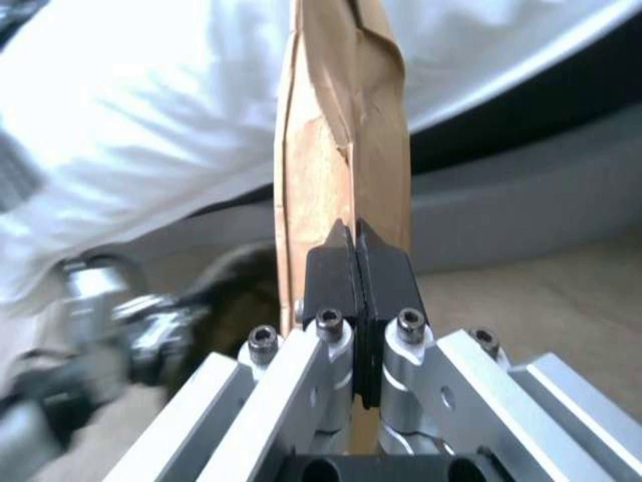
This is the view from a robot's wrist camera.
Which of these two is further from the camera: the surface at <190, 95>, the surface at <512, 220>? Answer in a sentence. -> That would be the surface at <512, 220>.
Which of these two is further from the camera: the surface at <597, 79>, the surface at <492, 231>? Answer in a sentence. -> That would be the surface at <492, 231>.
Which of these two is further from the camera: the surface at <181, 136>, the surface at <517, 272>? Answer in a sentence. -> That would be the surface at <517, 272>.
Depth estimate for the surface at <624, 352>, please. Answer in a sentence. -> That's 473 mm.
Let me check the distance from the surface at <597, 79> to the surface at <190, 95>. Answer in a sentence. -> It's about 556 mm.
